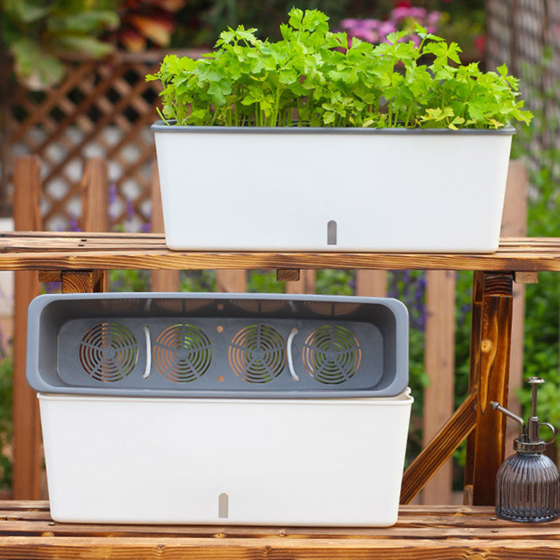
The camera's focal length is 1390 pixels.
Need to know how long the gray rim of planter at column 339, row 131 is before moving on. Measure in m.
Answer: approximately 0.41 m
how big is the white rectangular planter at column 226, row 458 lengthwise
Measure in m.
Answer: approximately 0.40 m
